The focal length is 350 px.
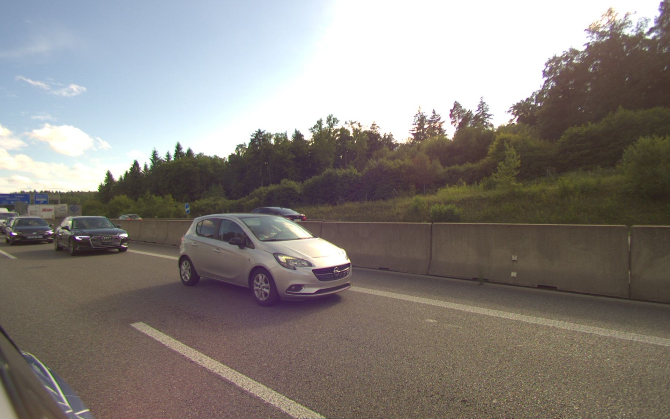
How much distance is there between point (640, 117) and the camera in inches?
1116

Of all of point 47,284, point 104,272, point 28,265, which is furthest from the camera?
point 28,265

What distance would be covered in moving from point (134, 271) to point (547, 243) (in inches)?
382

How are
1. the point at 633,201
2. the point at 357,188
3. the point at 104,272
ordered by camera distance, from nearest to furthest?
1. the point at 104,272
2. the point at 633,201
3. the point at 357,188

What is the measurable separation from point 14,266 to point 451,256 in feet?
41.9

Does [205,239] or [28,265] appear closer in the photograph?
[205,239]

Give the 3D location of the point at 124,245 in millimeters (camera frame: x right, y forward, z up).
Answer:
(-8250, 13953, -1434)

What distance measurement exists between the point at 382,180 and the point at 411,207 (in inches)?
468

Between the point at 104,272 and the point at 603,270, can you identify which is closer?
the point at 603,270

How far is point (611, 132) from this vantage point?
30.8 meters

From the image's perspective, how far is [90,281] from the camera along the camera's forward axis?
309 inches

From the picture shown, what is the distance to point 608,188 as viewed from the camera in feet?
80.8

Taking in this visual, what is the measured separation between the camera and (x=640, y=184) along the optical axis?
22066 mm

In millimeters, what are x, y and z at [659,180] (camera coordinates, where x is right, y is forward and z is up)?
(19683, 20775, 1624)

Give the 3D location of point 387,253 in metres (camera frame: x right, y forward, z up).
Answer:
(1.47, 8.80, -1.11)

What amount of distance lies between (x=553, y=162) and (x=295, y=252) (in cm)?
3668

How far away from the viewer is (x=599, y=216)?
22.8 m

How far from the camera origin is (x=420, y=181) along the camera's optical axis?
4250 centimetres

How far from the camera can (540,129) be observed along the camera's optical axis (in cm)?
6058

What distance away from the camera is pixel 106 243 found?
13.4 metres

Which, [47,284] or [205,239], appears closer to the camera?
[205,239]

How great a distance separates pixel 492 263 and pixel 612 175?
987 inches

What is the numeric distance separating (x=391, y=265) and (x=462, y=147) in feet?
184
